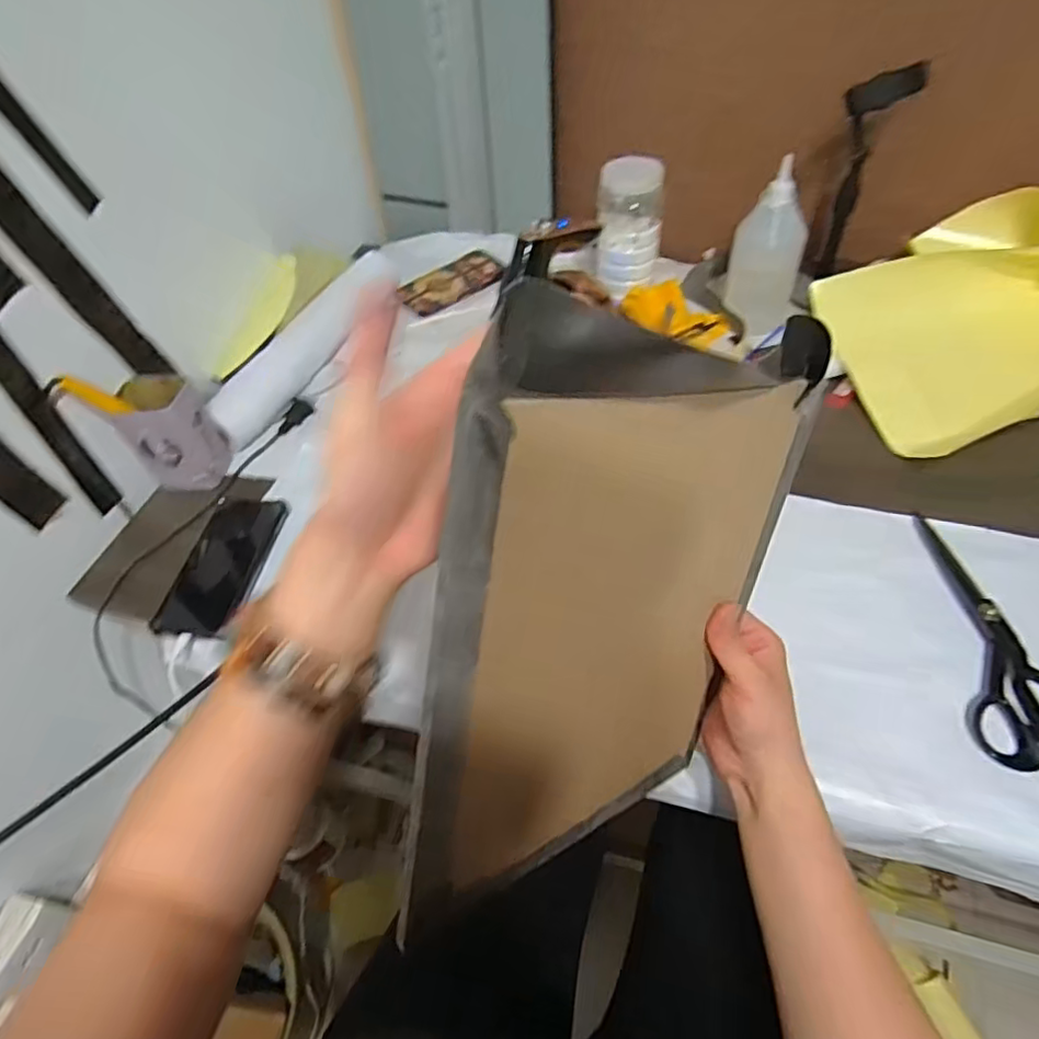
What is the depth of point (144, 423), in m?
0.663
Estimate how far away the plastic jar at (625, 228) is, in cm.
80.5
